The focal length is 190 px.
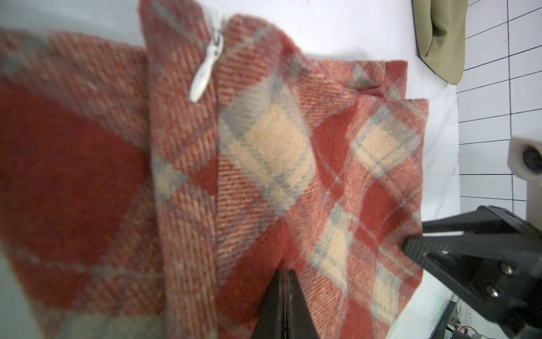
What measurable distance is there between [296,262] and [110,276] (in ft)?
0.247

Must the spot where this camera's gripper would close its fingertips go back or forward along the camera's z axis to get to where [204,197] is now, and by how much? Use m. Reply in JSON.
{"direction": "back", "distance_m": 0.026}

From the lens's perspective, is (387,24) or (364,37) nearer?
(364,37)

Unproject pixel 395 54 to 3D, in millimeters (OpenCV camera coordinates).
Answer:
(145, -137, 241)

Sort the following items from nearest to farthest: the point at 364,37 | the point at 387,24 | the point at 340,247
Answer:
the point at 340,247 → the point at 364,37 → the point at 387,24

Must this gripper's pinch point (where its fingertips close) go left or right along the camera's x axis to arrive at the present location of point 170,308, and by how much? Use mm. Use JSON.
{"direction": "left", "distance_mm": 38}

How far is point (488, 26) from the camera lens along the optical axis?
48.1 cm

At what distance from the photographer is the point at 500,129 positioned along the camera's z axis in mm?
471

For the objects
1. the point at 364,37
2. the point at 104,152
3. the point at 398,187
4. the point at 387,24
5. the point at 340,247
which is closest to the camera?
the point at 104,152

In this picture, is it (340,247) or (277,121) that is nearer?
(277,121)

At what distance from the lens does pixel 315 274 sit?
114 mm

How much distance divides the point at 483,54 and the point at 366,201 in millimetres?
638

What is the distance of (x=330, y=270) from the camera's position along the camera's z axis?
123mm

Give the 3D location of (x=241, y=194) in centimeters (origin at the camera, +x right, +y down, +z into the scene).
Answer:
(-1.5, 0.9, 7.5)

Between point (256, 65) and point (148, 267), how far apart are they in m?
0.079

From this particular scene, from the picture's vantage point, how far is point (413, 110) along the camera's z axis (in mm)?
160

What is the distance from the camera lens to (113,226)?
0.063 meters

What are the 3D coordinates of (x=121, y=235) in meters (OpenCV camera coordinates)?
(-0.054, 0.021, 0.064)

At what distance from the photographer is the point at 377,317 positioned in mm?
164

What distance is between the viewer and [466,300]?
6.14 inches

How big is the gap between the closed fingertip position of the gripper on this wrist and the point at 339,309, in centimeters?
6.4

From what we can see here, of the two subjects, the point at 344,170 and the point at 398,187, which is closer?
the point at 344,170

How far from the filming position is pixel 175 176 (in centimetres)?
6.4

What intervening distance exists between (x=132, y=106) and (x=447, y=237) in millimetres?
223

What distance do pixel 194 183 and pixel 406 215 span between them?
0.594ft

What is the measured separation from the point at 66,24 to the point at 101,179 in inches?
2.14

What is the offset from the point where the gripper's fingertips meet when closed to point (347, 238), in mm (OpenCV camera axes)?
(50, -4, 46)
